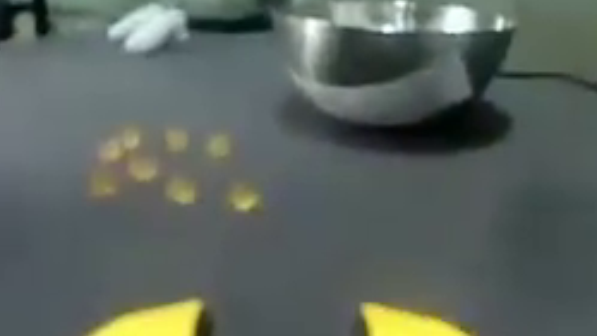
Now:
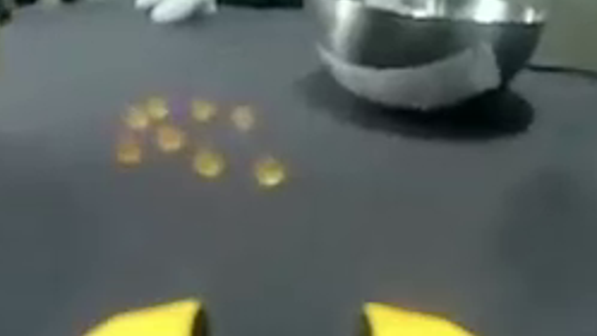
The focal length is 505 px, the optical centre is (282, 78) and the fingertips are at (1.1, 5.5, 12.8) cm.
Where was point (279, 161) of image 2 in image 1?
[250, 186]
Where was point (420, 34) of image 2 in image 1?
[391, 50]
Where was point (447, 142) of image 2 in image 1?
[424, 155]
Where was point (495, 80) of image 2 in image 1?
[466, 90]
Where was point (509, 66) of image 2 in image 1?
[480, 75]
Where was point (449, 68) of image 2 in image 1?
[420, 81]
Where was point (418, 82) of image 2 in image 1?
[390, 97]
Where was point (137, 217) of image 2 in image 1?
[114, 247]
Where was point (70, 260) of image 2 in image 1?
[50, 291]
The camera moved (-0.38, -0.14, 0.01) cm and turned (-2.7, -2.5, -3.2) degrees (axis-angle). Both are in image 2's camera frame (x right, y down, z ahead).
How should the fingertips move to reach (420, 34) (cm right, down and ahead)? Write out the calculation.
Same point in image 1: (391, 50)
Lens distortion: small
Without the rotation = (391, 50) rotated by (2.7, 2.5, 3.2) degrees = (417, 32)
Parallax in x = 417 − 420 = -3 px, too small to triangulate
Depth by eye ≈ 31.7 cm
Right of the camera ≈ 8.9 cm
Down from the camera ≈ -2.8 cm
Offset = (right, down, depth) − fingertips = (8.9, -2.8, 31.7) − (1.1, 5.5, 12.8) = (7.8, -8.3, 18.9) cm
Is that point where the fingertips would close? no
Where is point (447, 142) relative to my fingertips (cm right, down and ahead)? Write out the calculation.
Same point in image 1: (424, 155)
Lens distortion: small
Without the rotation = (424, 155) rotated by (2.7, 2.5, 3.2) degrees = (443, 140)
Parallax in x = 443 − 447 = -4 px, too small to triangulate
Depth by eye ≈ 34.4 cm
Right of the camera ≈ 11.7 cm
Down from the camera ≈ 4.6 cm
Offset = (right, down, depth) − fingertips = (11.7, 4.6, 34.4) − (1.1, 5.5, 12.8) = (10.6, -0.9, 21.6) cm
Is that point where the fingertips would close? no
